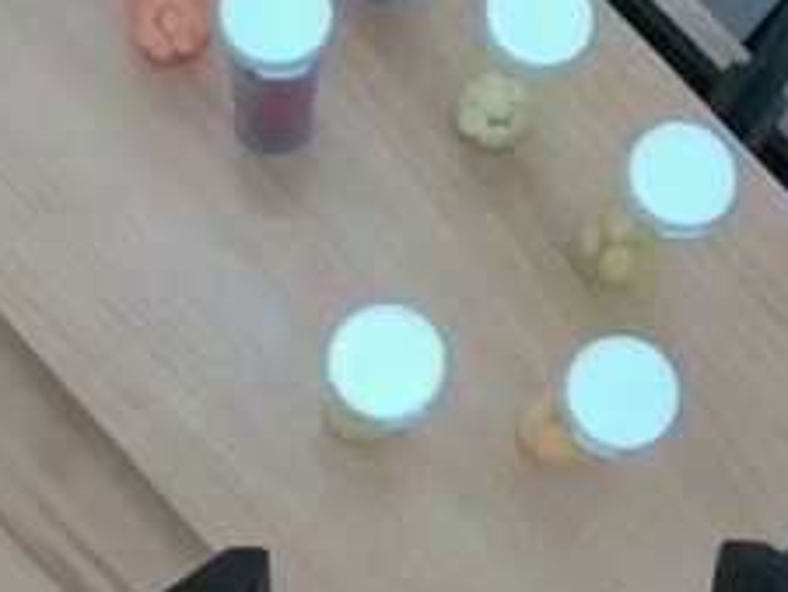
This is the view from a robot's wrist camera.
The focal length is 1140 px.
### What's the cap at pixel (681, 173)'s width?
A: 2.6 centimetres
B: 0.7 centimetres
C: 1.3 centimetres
A

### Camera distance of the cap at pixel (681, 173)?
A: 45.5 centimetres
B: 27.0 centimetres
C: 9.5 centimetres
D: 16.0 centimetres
B

